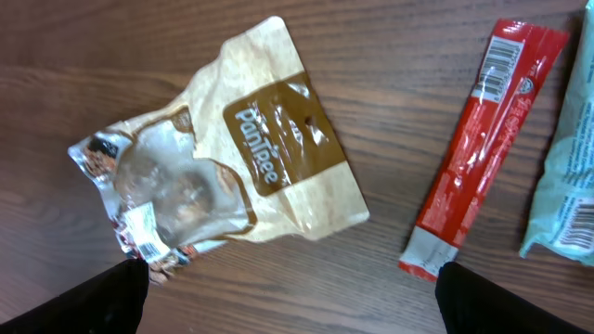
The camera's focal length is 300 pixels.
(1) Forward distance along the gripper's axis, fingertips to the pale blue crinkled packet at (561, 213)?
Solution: 5.5 centimetres or so.
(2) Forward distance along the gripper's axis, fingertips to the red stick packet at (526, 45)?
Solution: 9.8 centimetres or so.
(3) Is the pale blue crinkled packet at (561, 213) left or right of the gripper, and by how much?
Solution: Roughly 13.3 centimetres to the right.
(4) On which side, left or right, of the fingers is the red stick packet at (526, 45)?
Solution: Confirmed: right.
